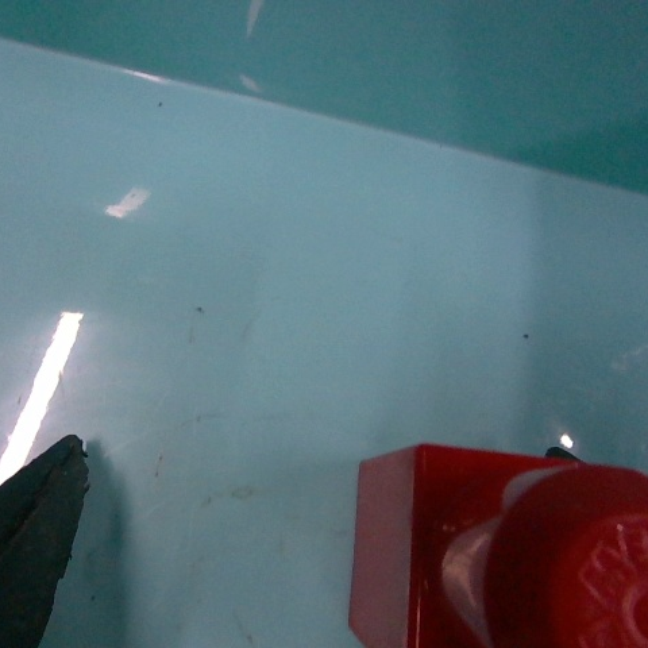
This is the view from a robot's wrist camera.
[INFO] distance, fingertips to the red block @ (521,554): 5 cm
